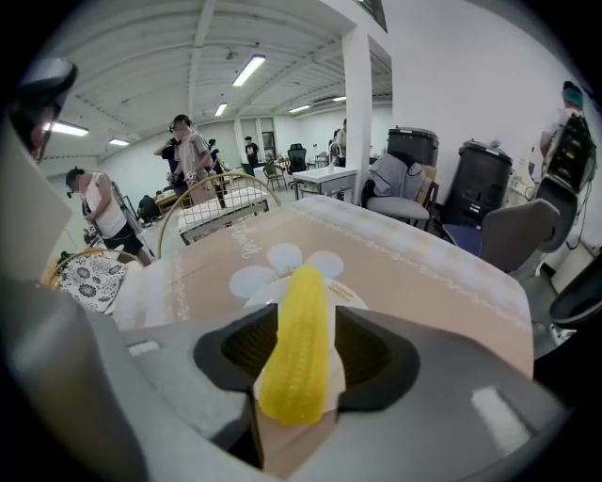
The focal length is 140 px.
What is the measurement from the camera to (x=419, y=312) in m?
0.14

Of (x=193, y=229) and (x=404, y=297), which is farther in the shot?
(x=193, y=229)

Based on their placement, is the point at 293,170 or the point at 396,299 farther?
the point at 293,170

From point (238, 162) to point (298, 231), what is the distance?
20.963 feet

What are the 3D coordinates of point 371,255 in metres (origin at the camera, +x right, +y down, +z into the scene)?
(0.111, 0.033, 0.224)

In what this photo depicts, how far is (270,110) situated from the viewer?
4.38 meters

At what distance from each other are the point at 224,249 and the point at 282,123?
6432 millimetres

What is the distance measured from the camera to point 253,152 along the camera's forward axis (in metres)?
4.51

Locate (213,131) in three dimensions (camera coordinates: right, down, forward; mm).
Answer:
(-3440, -3908, 4006)

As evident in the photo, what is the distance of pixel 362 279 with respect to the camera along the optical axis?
18.9cm

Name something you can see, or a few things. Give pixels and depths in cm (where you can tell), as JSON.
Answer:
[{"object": "small white plate", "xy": [355, 297], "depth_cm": 15.8}, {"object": "yellow corn cob", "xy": [295, 349]}]

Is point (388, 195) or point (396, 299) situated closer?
point (396, 299)

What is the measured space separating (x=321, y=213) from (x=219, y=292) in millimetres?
280

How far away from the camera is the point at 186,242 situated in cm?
79.9

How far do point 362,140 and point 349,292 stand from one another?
72.08 inches

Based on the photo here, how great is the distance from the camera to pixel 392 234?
0.867ft

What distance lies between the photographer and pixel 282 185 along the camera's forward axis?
3930mm

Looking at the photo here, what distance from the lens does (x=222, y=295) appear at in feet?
0.58
